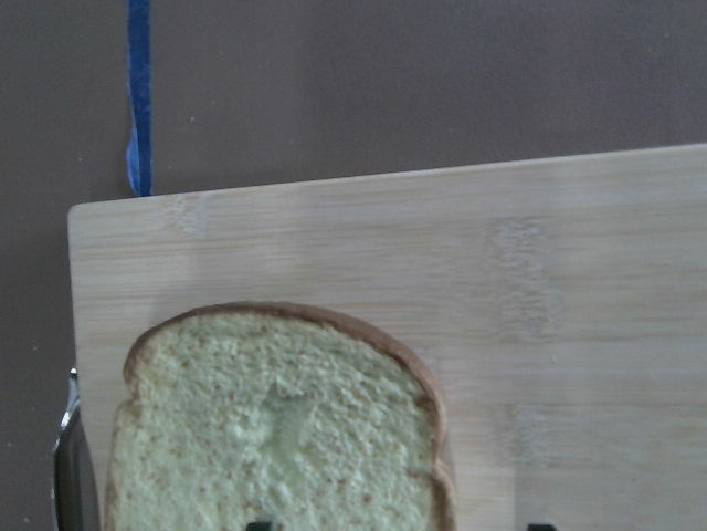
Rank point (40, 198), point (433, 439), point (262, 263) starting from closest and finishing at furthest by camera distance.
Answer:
point (433, 439), point (262, 263), point (40, 198)

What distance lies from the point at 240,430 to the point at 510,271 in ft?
0.319

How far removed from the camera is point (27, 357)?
0.723ft

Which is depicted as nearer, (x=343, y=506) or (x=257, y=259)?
(x=343, y=506)

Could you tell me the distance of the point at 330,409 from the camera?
0.151 meters

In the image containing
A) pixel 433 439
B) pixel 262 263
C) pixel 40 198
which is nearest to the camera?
pixel 433 439

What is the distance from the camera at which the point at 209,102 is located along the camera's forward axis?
19.9 cm

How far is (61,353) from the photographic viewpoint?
21.6cm

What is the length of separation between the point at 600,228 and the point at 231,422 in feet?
0.416

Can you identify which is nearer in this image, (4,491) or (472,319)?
(472,319)

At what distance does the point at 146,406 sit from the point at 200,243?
5.7 centimetres

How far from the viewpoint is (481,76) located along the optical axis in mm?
176

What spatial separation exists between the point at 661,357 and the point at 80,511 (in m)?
0.228

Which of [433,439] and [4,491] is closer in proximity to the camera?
[433,439]

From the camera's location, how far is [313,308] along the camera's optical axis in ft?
0.538

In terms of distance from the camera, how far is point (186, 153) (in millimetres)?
202

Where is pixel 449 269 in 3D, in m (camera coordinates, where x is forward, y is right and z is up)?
(0.163, 0.030, -0.002)

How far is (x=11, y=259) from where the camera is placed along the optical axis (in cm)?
22.1

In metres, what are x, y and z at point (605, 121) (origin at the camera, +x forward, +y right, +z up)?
(0.167, 0.082, 0.047)

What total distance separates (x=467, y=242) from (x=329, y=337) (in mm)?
53

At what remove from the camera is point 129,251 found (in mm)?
188

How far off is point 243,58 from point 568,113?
120 millimetres

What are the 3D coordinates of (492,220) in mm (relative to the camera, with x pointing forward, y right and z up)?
(160, 43, 13)
